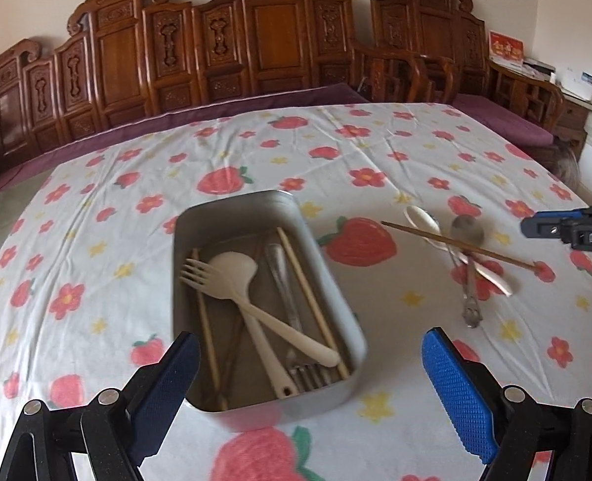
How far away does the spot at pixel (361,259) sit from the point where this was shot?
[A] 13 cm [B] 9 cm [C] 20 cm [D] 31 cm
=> [D]
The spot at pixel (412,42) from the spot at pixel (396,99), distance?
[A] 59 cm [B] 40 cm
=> [A]
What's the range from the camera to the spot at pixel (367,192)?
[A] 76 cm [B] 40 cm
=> [B]
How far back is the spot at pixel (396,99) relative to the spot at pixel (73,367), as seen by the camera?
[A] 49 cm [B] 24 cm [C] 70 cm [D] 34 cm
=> [C]
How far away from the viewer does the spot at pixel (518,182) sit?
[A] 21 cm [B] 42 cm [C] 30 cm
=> [B]
